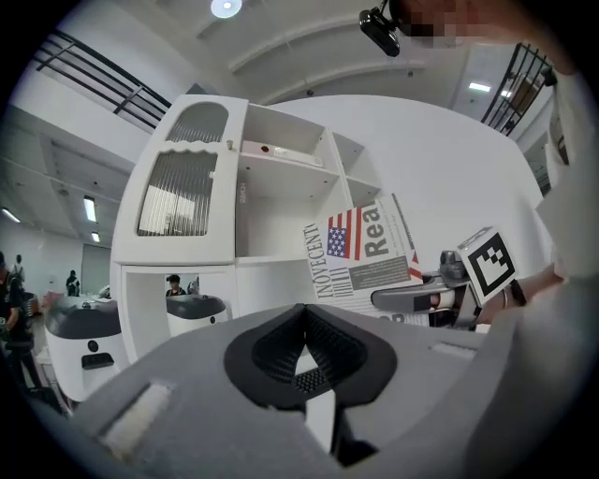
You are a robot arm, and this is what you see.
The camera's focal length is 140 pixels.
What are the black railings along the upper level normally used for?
They are normally used to prevent people from falling over the edge.
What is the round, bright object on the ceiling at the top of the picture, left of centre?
It is a ceiling light.
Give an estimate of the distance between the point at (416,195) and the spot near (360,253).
Close to 27.8 inches.
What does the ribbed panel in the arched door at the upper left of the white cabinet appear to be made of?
Ribbed glass or clear plastic
